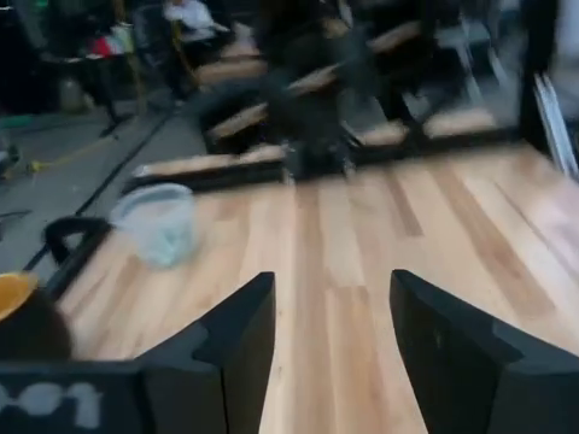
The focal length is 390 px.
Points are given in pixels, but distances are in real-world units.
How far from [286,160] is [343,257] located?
11.09 inches

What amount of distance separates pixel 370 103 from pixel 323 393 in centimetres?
24.7

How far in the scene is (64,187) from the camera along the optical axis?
9.952 feet

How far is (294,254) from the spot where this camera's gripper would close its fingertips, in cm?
41.3

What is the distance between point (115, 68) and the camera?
3842mm

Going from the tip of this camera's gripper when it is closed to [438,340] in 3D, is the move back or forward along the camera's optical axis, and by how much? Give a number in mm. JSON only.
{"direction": "back", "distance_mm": 34}

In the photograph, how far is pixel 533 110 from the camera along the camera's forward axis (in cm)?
63.1

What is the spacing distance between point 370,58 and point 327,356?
26.7 cm

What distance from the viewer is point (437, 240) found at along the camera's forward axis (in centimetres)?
49.0

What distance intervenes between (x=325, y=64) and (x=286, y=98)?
0.043 metres

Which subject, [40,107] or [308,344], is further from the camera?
[40,107]

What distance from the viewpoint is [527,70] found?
606mm

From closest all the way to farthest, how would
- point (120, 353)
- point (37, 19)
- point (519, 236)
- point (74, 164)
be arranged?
point (120, 353)
point (519, 236)
point (74, 164)
point (37, 19)

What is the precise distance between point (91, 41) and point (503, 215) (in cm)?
418.3

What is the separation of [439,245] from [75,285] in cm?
49.7

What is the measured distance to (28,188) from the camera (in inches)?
123.71

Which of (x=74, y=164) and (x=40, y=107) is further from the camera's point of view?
(x=40, y=107)

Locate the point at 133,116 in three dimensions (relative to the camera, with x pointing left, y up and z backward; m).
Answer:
(1.608, 1.042, -4.081)

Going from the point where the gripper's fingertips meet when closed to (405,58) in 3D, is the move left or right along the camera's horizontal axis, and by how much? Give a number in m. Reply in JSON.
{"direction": "right", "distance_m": 0.079}

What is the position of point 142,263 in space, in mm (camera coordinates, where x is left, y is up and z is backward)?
(209, -67, -565)

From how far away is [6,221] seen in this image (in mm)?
2699

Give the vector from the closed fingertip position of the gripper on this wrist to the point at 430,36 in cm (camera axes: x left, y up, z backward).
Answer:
(-9.4, 15.7, -18.4)

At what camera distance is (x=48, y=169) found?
3.452 meters

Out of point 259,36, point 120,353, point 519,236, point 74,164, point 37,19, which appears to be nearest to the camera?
point 259,36

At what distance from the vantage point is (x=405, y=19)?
292 mm

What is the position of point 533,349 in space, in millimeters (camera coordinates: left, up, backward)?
(-40, -21, -61)

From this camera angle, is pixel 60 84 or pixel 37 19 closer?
pixel 37 19
